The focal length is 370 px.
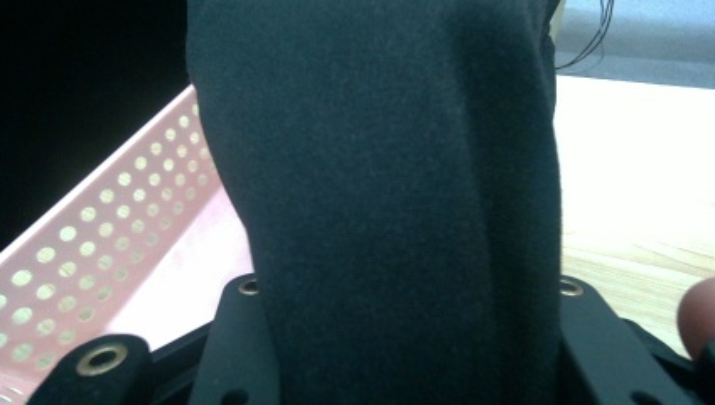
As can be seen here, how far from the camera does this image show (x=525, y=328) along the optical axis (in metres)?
0.06

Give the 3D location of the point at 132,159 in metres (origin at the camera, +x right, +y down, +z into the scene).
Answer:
(-0.143, -0.028, 0.232)

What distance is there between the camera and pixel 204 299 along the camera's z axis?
9.65 inches

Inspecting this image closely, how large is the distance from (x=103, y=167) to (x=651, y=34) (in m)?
1.63

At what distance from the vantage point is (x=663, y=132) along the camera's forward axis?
280 mm

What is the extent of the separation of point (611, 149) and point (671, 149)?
4.0 centimetres

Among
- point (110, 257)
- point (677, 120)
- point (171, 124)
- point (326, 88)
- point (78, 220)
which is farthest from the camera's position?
point (677, 120)

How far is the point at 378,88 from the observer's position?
5.6 cm

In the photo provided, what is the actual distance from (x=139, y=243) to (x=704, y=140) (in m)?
0.41

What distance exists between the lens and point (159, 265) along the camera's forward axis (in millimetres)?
266

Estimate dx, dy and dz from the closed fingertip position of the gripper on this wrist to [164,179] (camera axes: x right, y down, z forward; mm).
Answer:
(-144, -25, 144)

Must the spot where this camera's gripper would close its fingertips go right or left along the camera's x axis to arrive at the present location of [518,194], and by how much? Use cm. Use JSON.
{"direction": "right", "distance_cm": 1.8}

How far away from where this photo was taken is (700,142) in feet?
0.88

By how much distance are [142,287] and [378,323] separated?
0.836 ft

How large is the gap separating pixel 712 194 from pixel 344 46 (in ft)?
0.98

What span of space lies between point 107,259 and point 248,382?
22.4cm

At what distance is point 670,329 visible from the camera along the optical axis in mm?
193

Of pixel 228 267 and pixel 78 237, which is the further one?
pixel 228 267

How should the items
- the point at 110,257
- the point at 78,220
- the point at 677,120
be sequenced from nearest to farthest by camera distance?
1. the point at 78,220
2. the point at 110,257
3. the point at 677,120

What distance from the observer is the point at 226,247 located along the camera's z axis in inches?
10.61

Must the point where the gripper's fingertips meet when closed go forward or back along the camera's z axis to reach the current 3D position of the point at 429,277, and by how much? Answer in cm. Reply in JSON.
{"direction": "back", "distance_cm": 5.5}

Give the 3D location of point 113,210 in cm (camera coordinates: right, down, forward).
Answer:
(-15.1, 0.4, 22.7)

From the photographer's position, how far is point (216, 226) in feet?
0.93

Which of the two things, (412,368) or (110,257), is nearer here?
(412,368)

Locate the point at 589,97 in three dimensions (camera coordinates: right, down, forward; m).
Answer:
(0.205, -0.094, 0.320)

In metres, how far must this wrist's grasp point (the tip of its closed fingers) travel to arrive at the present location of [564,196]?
0.20

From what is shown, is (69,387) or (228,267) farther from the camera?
(228,267)
